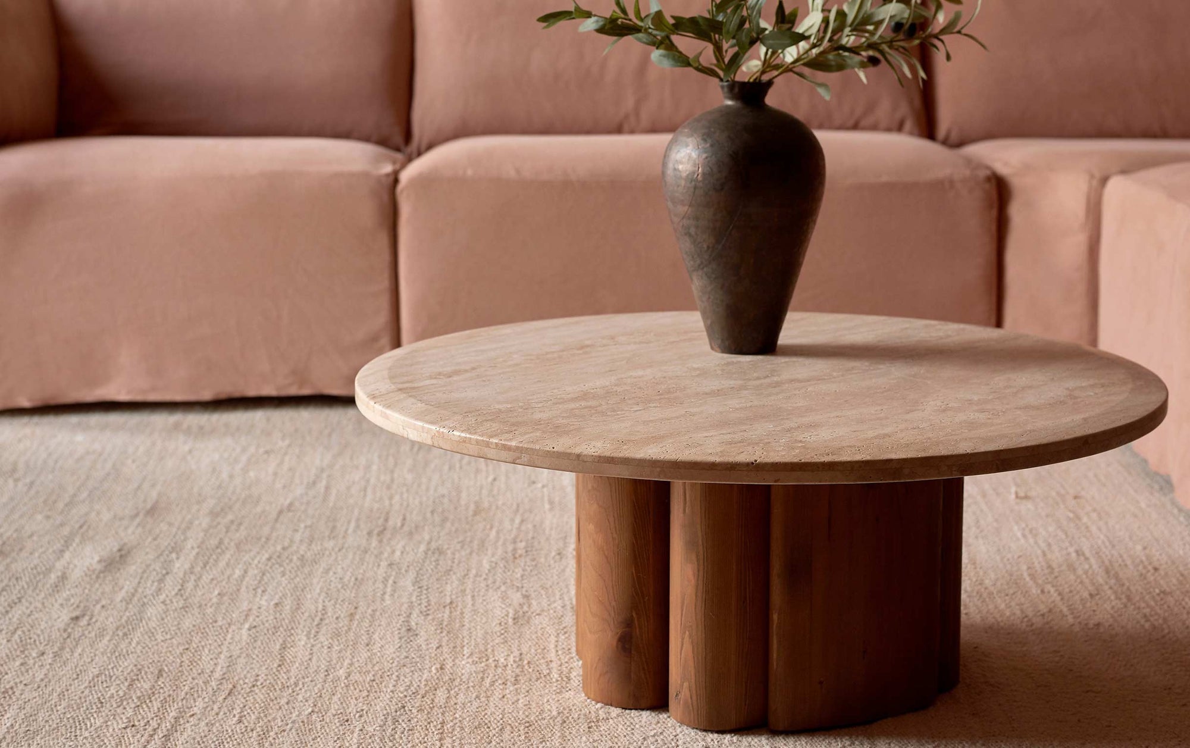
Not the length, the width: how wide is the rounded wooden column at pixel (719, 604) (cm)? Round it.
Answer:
11 centimeters
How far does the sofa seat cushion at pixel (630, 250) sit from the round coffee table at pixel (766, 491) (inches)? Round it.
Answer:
56 inches
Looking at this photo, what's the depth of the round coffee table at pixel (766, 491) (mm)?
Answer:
2122 millimeters
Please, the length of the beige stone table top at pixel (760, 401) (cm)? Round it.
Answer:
89 centimeters
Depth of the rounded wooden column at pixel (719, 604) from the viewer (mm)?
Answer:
2132 millimeters
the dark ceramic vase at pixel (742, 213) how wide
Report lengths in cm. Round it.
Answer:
18 centimeters
